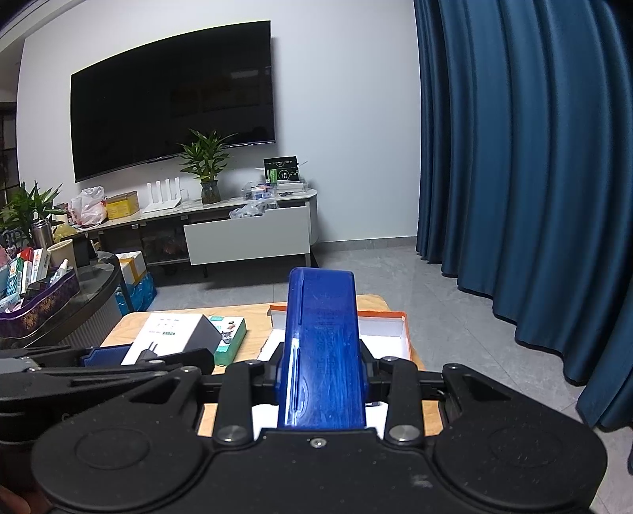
Need depth of the white router at (162, 205) from the camera. Report lengths in feet.
Answer: Approximately 5.1 ft.
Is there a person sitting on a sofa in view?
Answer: No, there is no person sitting on a sofa in view.
What's the depth of the spot at pixel (291, 49) in this frame? Report lengths in feet.
Answer: Approximately 4.5 ft.
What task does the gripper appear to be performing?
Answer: The gripper appears to be holding a glossy blue object above a table with boxes on it.
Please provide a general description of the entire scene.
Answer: The photo shows an indoor room with a pale wall, a grey tiled floor, a wall-mounted television above a low cabinet, and long blue curtains on the right. In the foreground, a black gripper is positioned around a glossy blue object, with a wooden table holding several boxes behind it. Plants and assorted household items are visible on the left side and on the cabinet.
